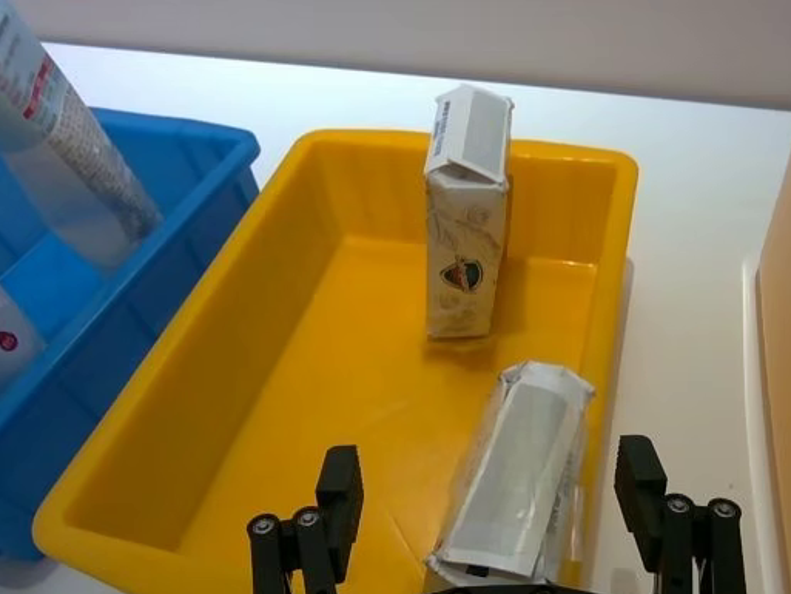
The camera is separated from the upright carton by 0.253 m.
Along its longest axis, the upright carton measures 0.118 m.
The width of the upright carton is 0.033 m.
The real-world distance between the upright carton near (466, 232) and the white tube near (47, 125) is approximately 0.194 m.
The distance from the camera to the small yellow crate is 0.263 m.
